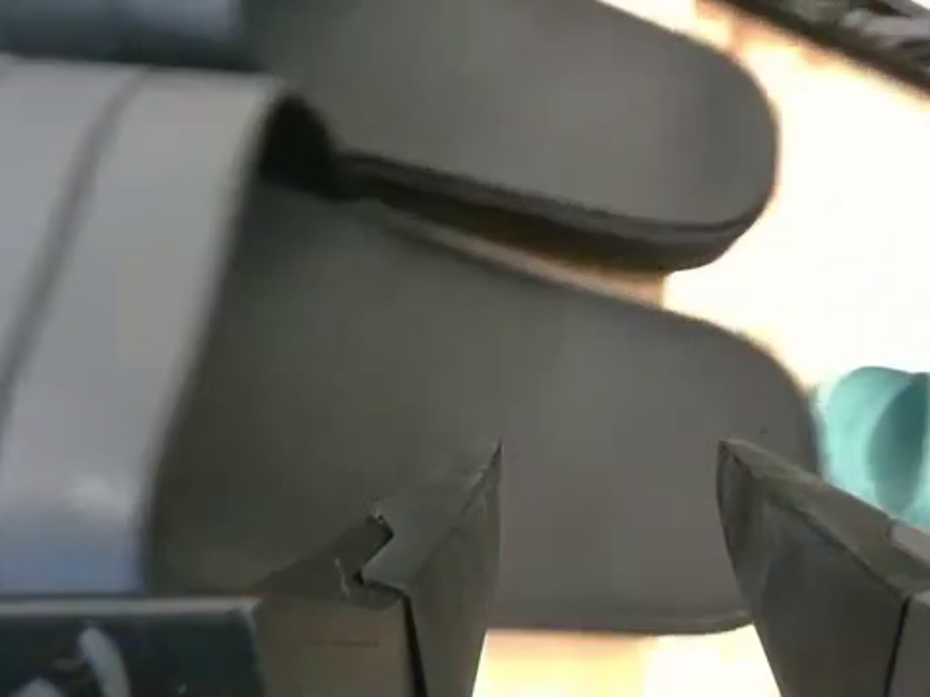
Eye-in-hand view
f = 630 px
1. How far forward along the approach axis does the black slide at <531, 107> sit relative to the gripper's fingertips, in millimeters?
70 millimeters
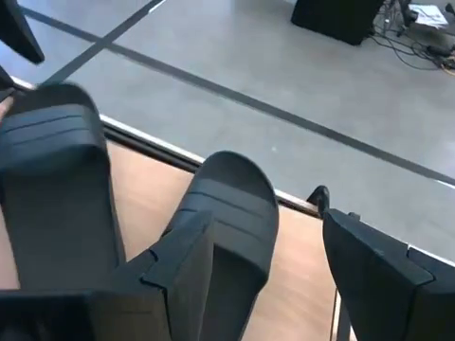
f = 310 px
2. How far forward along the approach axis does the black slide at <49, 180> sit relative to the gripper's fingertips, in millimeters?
170 millimeters
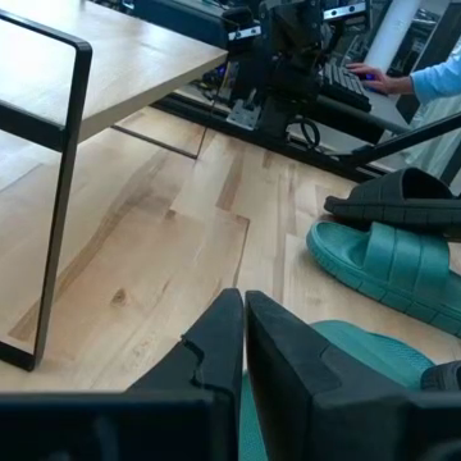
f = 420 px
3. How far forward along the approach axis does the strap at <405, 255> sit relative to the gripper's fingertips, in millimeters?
294 millimeters
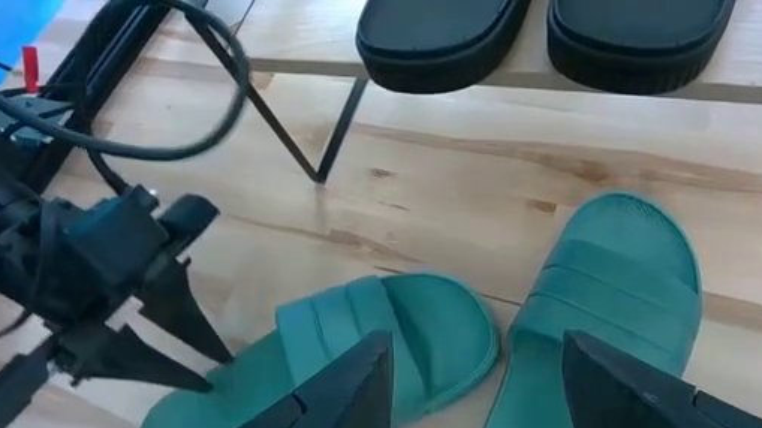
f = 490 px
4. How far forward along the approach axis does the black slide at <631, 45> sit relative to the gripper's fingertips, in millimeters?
127 millimeters
